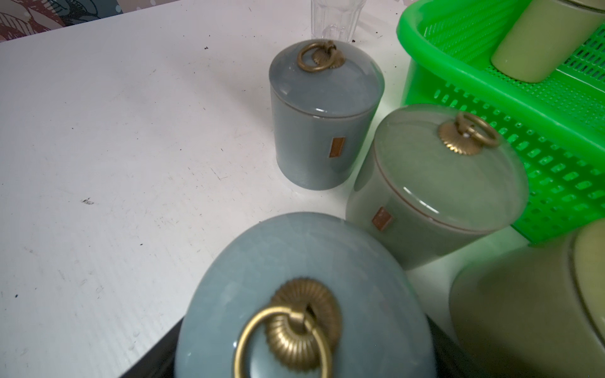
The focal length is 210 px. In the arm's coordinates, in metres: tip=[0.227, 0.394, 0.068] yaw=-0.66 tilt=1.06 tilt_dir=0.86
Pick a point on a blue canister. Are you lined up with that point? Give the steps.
Blue canister: pixel (295, 278)
Spot straight below the gripper: (304, 308)
Gap right in the picture ~ -0.007 m
Gap up in the picture ~ 0.002 m
Picture right, in the arm's axes = (cos(yaw), sin(yaw)) = (cos(-0.66), sin(-0.66)) = (0.790, -0.613)
Picture up, in the arm's axes = (-sin(yaw), cos(yaw)) = (0.613, 0.790)
Move = gap right * picture right + gap up * picture up = -0.007 * (0.790, -0.613) + 0.002 * (0.613, 0.790) = (-0.004, 0.006) m
Target = tip + move = (0.227, 0.394) + (-0.004, 0.006) = (0.223, 0.400) m
Distance to move = sqrt((-0.004)**2 + 0.006**2) = 0.007 m
Lined up (within 0.02 m)? 0.007 < 0.02, so yes
